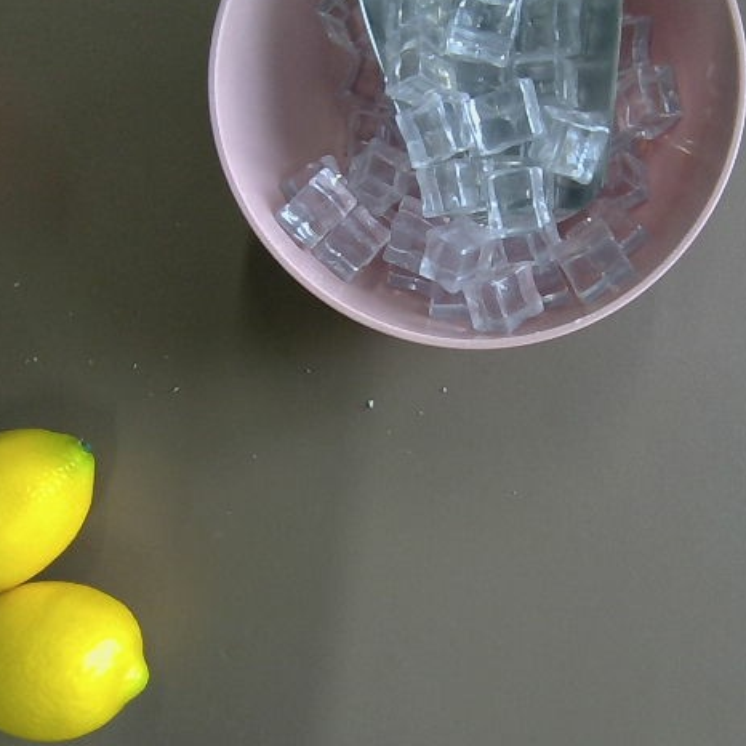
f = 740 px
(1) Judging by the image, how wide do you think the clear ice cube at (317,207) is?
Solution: That'd be about 2.0 cm.
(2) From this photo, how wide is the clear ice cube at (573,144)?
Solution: 2.5 cm wide.
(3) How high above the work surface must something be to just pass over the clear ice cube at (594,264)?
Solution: It reaches 8.0 cm.
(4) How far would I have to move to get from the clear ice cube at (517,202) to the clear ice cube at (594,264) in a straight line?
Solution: 3.9 cm
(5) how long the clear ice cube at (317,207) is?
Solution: About 3.2 cm, I think.
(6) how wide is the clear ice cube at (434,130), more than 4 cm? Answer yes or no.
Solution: No.
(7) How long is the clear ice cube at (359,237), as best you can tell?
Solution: About 2.9 cm.
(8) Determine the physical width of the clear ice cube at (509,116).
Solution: Best guess: 2.6 cm.
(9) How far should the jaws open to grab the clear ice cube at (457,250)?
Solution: It's about 2.6 cm across.
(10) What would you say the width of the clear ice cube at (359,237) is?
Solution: Somewhere near 2.0 cm.
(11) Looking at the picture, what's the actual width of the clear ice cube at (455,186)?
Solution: Maybe 2.4 cm.
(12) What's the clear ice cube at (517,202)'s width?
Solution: About 2.2 cm.
